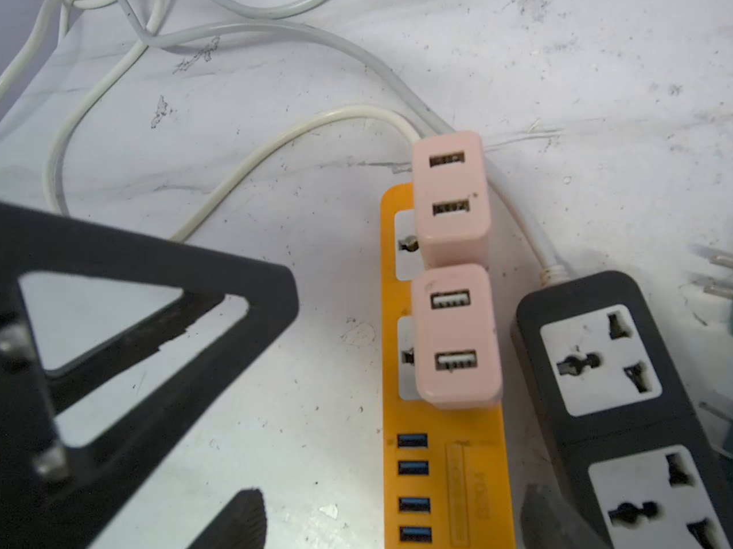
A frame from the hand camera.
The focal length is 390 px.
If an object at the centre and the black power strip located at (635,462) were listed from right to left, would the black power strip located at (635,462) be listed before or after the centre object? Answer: Before
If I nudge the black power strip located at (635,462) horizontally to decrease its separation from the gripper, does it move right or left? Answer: Left
